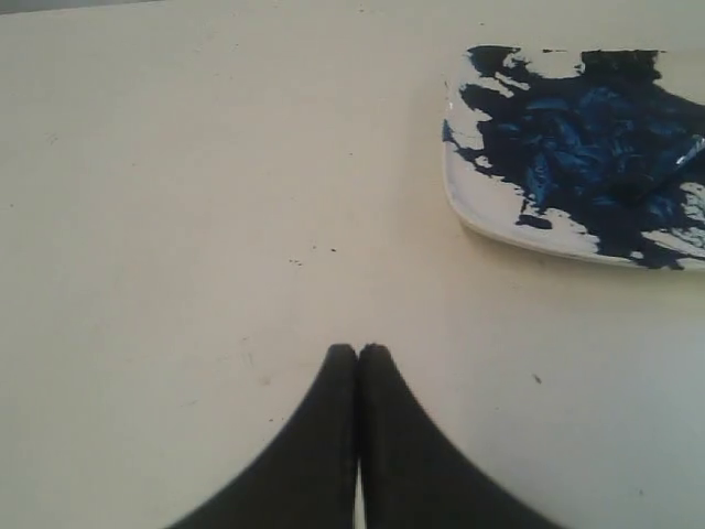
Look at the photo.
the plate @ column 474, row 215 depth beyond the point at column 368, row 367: 20.2 cm
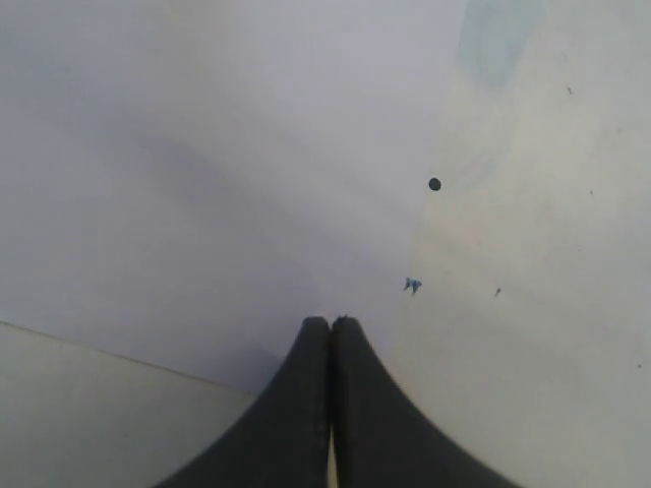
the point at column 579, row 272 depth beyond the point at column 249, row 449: 8.8 cm
